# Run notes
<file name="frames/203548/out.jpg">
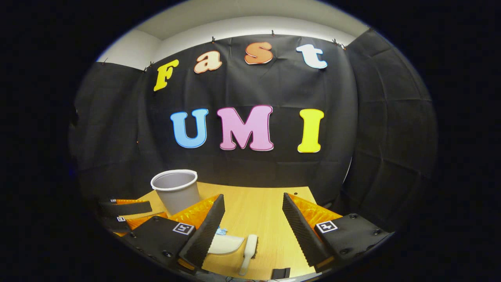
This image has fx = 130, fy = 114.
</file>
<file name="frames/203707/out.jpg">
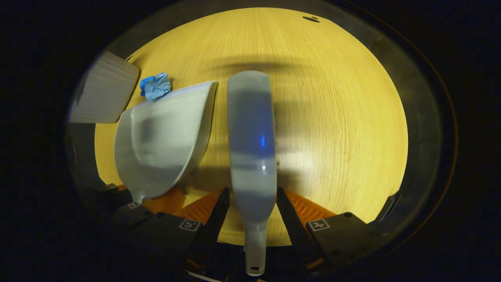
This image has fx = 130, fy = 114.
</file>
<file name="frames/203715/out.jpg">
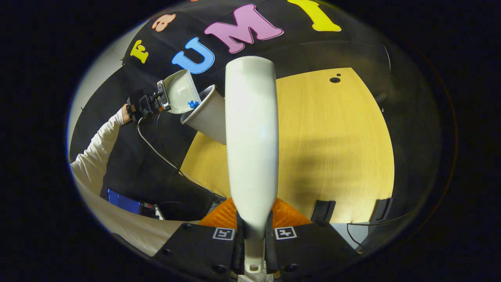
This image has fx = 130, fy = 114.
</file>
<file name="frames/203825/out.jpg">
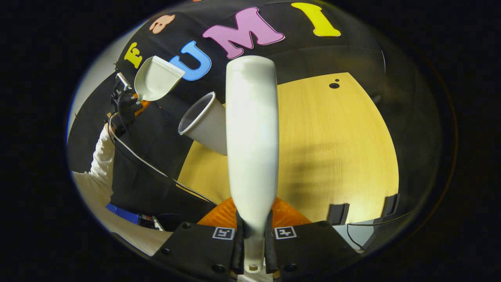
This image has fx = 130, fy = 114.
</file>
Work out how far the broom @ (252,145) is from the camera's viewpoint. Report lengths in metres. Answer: 0.080m.
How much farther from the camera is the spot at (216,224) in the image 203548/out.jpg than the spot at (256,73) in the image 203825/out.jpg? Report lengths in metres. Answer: 0.026m.
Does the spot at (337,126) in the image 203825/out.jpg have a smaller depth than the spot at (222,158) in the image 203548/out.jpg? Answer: Yes.
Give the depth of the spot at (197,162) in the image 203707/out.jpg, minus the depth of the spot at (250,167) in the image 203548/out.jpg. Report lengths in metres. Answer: -0.654m.
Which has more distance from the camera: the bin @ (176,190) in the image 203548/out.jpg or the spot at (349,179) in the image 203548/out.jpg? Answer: The spot at (349,179) in the image 203548/out.jpg.
